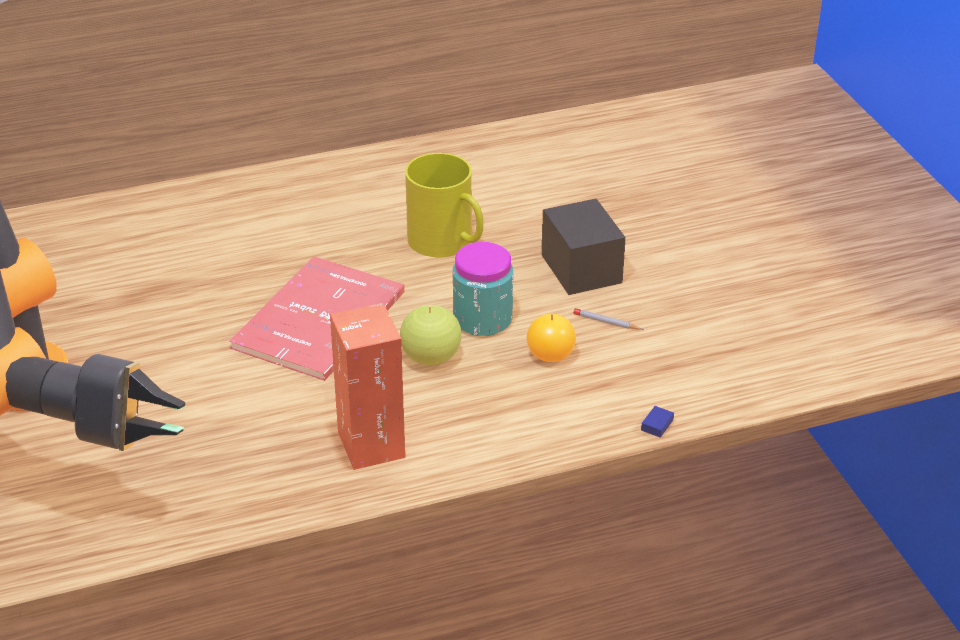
**Question:** Give the depth of the spot at pixel column 359, row 405 relative to the camera. In meters, please.
**Answer:** 1.86 m.

**Question:** Straight-line distance, the box seen at column 368, row 385 to the block seen at column 657, row 421? In meters, please.
**Answer:** 0.36 m.

**Question:** the camera and the spot at pixel column 411, row 305 less than 4.5 m apart? True or false?
**Answer:** True.

